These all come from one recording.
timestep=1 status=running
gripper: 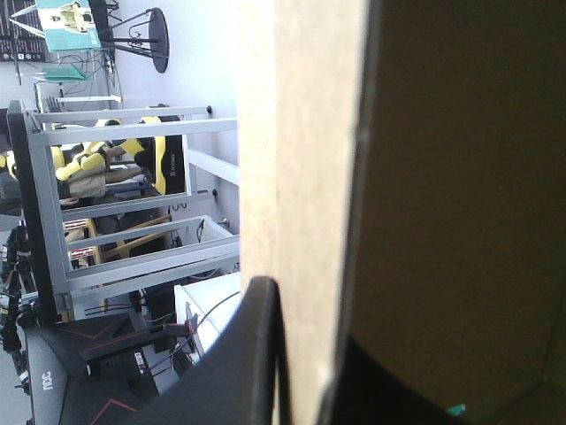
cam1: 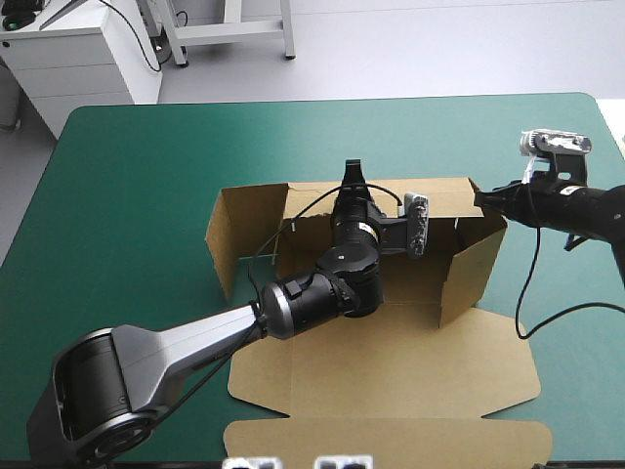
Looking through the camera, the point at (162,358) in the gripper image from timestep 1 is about 6.3 feet away.
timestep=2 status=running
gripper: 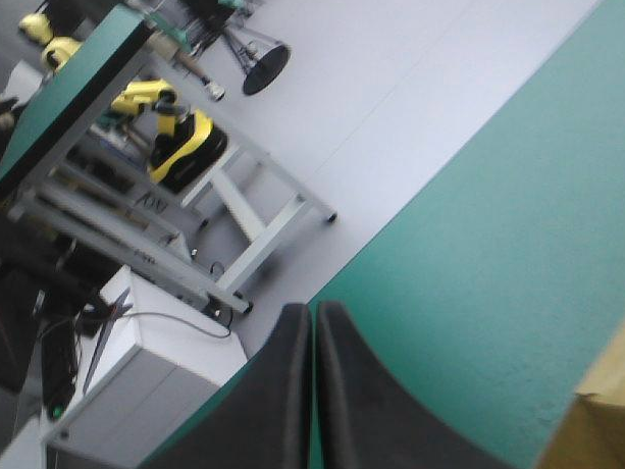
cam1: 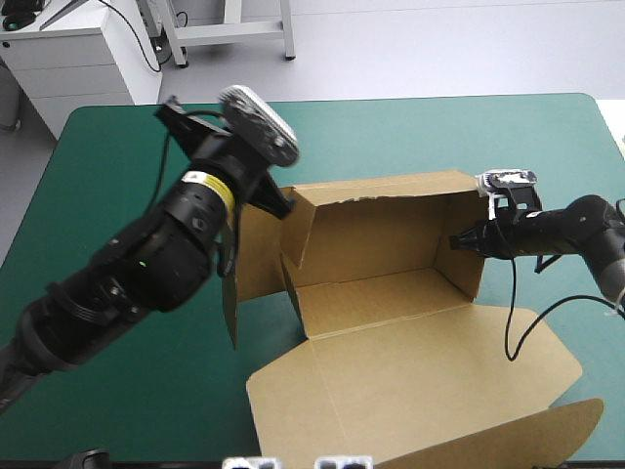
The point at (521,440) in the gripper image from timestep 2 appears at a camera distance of 1.4 feet.
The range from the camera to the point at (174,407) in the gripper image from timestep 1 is 0.2 feet.
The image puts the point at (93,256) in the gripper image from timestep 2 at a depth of 7.7 feet.
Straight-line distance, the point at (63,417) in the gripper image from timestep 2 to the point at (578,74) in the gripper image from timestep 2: 5.1 feet.
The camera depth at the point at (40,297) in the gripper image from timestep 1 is 5.8 feet.
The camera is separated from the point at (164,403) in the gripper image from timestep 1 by 0.2 feet.
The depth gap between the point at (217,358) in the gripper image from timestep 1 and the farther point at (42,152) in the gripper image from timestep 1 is 5.7 feet.
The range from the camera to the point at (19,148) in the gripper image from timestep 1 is 5.7 feet.
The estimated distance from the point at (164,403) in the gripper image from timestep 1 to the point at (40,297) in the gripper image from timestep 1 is 6.6 feet.
